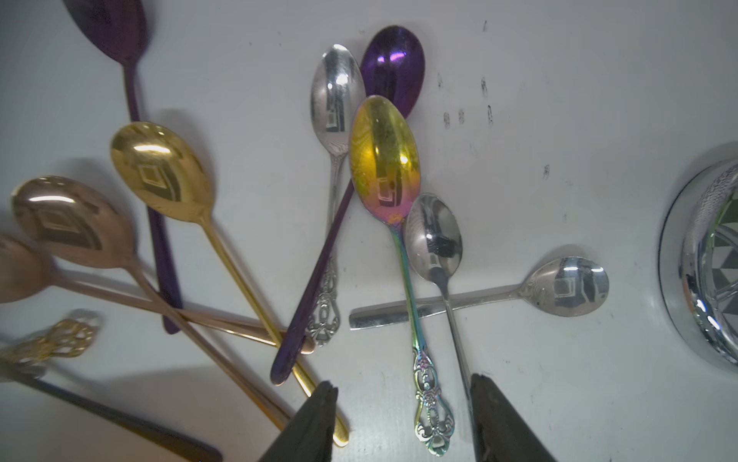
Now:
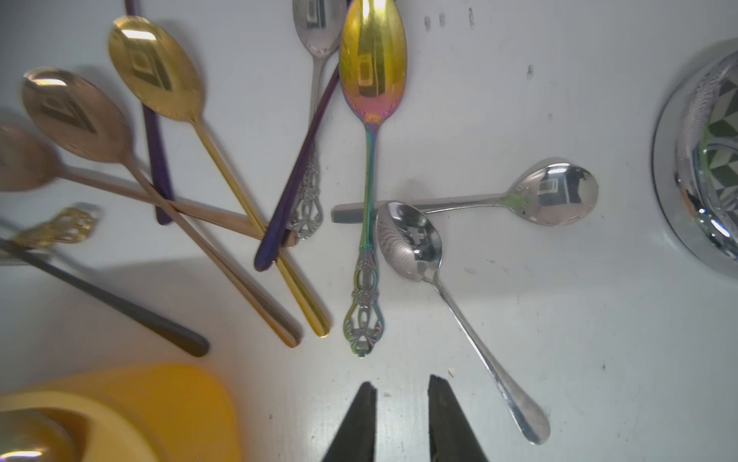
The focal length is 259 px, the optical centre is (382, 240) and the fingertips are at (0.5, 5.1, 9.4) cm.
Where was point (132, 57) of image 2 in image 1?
[141, 171]
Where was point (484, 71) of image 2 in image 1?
[502, 170]
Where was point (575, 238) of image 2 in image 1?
[589, 332]
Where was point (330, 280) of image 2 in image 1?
[348, 385]
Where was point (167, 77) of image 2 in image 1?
[177, 187]
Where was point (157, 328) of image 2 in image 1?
[165, 443]
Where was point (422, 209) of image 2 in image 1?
[441, 308]
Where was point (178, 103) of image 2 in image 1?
[187, 209]
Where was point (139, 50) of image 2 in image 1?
[150, 164]
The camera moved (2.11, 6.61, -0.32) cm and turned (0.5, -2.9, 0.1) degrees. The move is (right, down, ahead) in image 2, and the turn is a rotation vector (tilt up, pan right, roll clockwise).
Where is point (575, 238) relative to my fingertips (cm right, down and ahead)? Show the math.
Same point in image 1: (589, 332)
Lens distortion: small
Without the rotation = (589, 332) rotated by (-0.5, 2.9, -0.1) degrees = (612, 338)
Parallax in y = 338 - 238 = 100 px
Pixels from centre = 338 - 240 = 98 px
Depth = (focal length × move down - pixels from centre × move ahead) / parallax = (259 × 6.61 - 98 × (-0.32)) / 100 = (1711.99 - (-31.36)) / 100 = 1743.35 / 100 = 17.4 cm
Right of the camera = (x - centre x) × depth / focal length = (575 - 382) × 17.4 / 259 = 13.0 cm
Down from the camera = (y - centre y) × depth / focal length = (238 - 240) × 17.4 / 259 = -0.1 cm
From the fingertips = (right, down, depth) - fingertips = (13.0, -0.1, 17.4) - (0.5, 5.1, 9.4) = (12.5, -5.2, 8.0) cm
If I closed now, would that point be between the fingertips? no
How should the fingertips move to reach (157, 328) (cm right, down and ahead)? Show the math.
Same point in image 1: (165, 443)
Lens distortion: small
Without the rotation = (165, 443) rotated by (-0.5, 2.9, -0.1) degrees = (185, 439)
Parallax in y = 439 - 328 = 111 px
Pixels from centre = 439 - 240 = 199 px
Depth = (focal length × move down - pixels from centre × move ahead) / parallax = (259 × 6.61 - 199 × (-0.32)) / 111 = (1711.99 - (-63.68)) / 111 = 1775.67 / 111 = 16.0 cm
Right of the camera ≈ -14.0 cm
Down from the camera ≈ 5.1 cm
From the fingertips = (right, down, depth) - fingertips = (-14.0, 5.1, 16.0) - (0.5, 5.1, 9.4) = (-14.5, 0.0, 6.6) cm
If I closed now, would that point be between the fingertips? no
